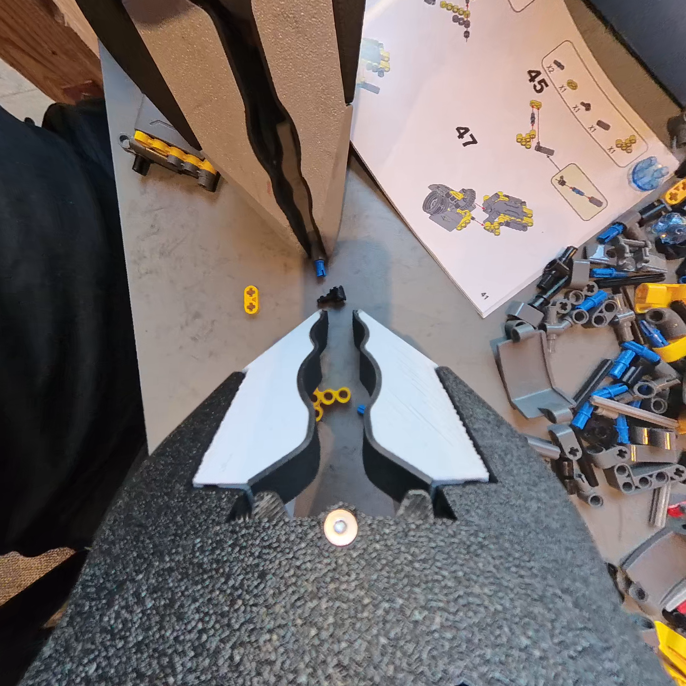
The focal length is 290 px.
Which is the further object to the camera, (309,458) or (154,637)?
(309,458)

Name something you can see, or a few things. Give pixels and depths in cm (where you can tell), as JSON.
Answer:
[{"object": "yellow multi-hole connector", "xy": [328, 399], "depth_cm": 15.6}, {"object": "stray blue pin", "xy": [361, 409]}]

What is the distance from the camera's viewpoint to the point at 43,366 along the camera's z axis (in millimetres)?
174

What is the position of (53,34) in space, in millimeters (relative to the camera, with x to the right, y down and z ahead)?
(-593, -631, 589)

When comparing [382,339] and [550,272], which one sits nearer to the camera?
[382,339]

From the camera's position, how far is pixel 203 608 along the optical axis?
0.04 metres

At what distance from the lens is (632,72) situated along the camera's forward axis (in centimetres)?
15.2

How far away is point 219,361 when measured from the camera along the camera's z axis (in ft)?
0.53

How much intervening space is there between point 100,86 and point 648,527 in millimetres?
1169

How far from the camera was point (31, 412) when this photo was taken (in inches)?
6.81

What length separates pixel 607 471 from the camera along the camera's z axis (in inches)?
5.66

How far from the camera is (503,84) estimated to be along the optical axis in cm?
15.1

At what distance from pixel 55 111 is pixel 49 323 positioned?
0.23m

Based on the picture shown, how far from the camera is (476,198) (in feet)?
0.51

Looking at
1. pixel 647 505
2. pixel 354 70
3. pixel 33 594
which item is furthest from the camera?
pixel 33 594

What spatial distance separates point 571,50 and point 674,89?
0.06m

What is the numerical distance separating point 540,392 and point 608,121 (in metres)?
0.15

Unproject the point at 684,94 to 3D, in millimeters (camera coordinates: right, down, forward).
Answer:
(172, -125, 145)
